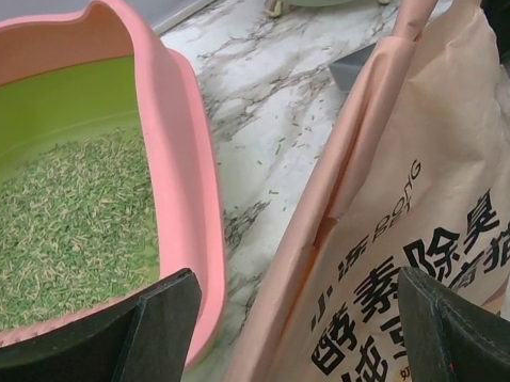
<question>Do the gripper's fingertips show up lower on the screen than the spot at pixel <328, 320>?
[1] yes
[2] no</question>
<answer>[2]</answer>
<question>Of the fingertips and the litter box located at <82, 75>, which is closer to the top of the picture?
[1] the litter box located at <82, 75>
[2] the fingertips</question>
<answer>[1]</answer>
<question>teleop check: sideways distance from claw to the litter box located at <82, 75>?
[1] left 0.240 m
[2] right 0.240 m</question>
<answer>[1]</answer>
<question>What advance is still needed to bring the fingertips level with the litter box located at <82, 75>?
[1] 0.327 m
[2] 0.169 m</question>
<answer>[1]</answer>
